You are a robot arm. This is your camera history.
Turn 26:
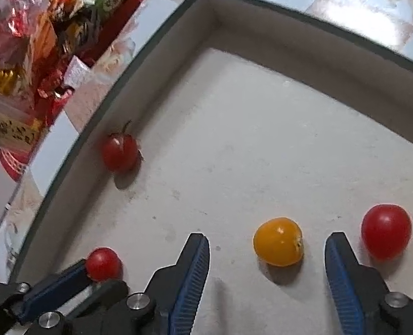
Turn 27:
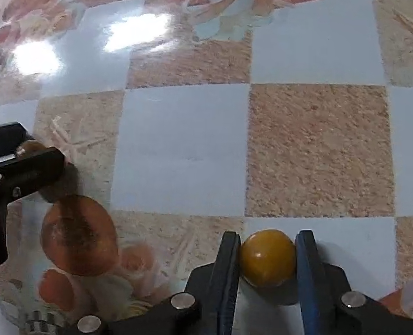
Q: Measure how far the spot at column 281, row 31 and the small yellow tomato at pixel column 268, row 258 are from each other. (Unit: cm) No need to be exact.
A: 11 centimeters.
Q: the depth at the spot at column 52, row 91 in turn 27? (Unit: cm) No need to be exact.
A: 17 centimeters.
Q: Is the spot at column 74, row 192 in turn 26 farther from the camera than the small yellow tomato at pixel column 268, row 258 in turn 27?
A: Yes.
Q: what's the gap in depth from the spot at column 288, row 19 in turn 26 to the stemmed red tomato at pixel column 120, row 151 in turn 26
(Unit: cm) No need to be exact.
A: 3 centimeters.
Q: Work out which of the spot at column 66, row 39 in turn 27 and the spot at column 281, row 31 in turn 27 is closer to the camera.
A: The spot at column 281, row 31 in turn 27.
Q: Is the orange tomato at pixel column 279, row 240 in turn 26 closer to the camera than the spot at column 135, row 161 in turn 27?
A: Yes.
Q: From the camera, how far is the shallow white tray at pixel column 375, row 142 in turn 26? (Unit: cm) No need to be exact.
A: 13 centimeters.
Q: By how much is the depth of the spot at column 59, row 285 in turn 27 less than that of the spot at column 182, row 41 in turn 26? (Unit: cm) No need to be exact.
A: 4 centimeters.
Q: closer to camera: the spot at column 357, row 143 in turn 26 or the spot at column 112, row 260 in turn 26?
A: The spot at column 357, row 143 in turn 26.
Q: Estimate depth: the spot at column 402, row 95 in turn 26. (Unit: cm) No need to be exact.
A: 12 centimeters.
